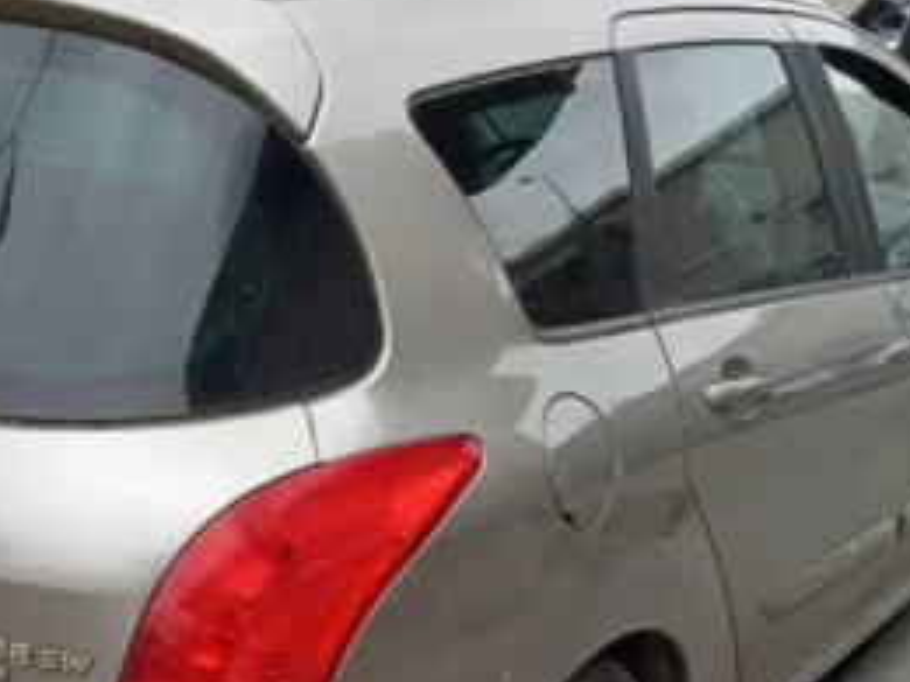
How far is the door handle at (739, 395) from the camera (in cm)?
257.5
